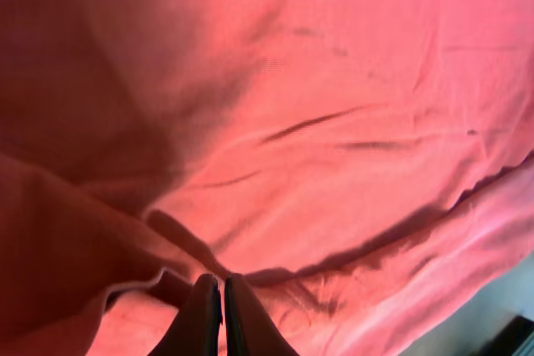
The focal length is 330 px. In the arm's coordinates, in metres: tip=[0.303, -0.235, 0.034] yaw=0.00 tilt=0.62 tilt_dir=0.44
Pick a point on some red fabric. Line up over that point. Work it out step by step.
Red fabric: at (189, 132)
Spot straight below the gripper: (168, 246)
Offset right in the image ≈ 0.012 m
Offset up in the image ≈ 0.042 m
Image right, in the arm's axes = (cos(yaw), sin(yaw)) = (cos(0.00), sin(0.00)) = (1.000, 0.000)
Image up, in the arm's axes = (-sin(yaw), cos(yaw)) = (0.000, 1.000)
Move = offset right * image right + offset up * image up = 0.012 * (1.000, 0.000) + 0.042 * (0.000, 1.000) = (0.012, 0.042) m
New position = tip + move = (0.303, -0.235) + (0.012, 0.042) = (0.315, -0.193) m
Distance to move = sqrt(0.012^2 + 0.042^2) = 0.044 m
Lined up to begin with (within 0.02 m)? 0.044 >= 0.02, so no
